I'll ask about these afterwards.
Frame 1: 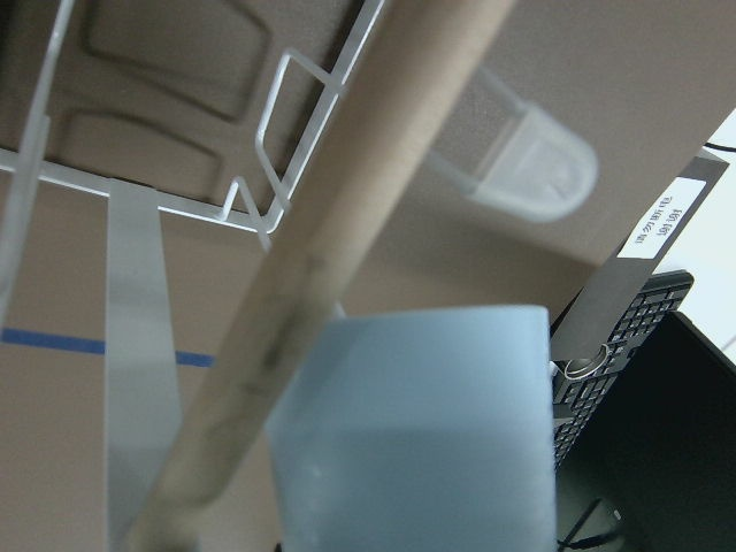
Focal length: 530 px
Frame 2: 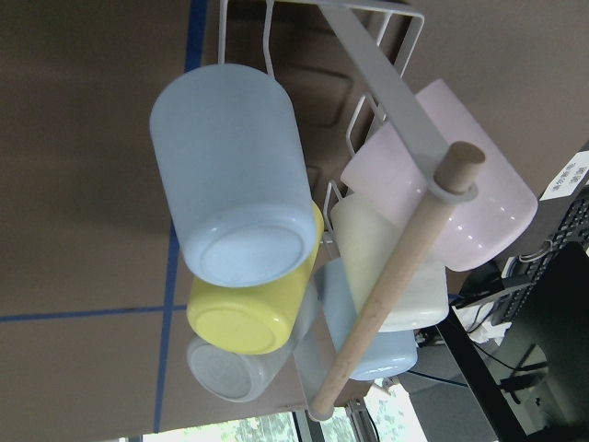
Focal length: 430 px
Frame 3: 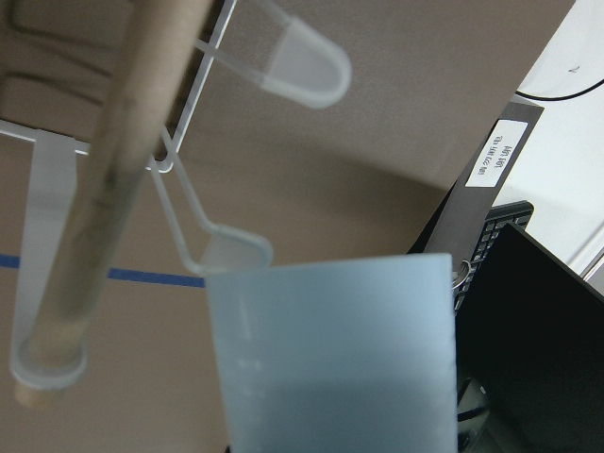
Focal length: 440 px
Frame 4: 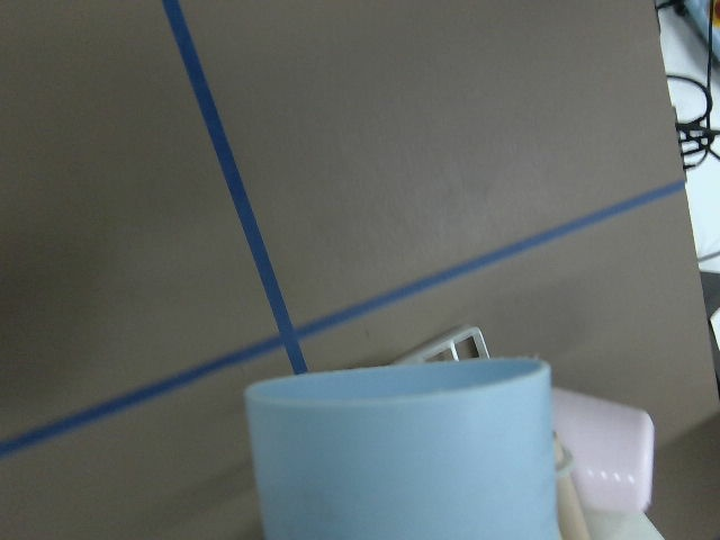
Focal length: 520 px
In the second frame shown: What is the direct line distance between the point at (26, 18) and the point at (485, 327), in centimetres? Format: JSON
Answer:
{"answer_cm": 103.2}
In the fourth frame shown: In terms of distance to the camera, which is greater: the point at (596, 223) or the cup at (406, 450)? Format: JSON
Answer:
{"answer": "point at (596, 223)"}
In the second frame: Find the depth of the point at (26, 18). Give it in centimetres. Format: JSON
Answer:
{"answer_cm": 23.2}
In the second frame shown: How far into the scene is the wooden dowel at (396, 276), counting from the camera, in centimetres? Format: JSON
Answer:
{"answer_cm": 18.8}
